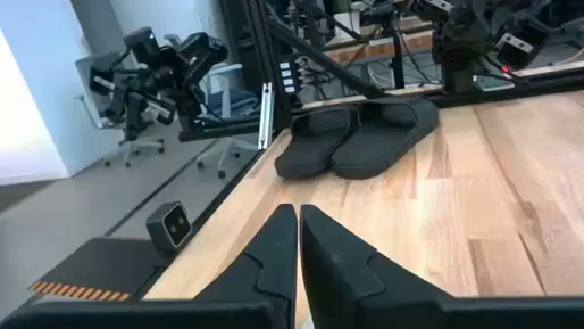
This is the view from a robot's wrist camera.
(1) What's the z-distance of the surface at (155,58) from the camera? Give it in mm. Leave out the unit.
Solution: 813
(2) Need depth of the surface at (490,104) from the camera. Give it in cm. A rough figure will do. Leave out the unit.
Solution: 69
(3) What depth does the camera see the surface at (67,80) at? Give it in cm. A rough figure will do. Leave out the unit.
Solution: 374
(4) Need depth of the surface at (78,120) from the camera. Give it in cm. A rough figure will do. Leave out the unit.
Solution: 382
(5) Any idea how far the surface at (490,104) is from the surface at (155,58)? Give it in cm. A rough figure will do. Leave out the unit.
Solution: 69
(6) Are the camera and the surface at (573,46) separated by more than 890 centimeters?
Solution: no
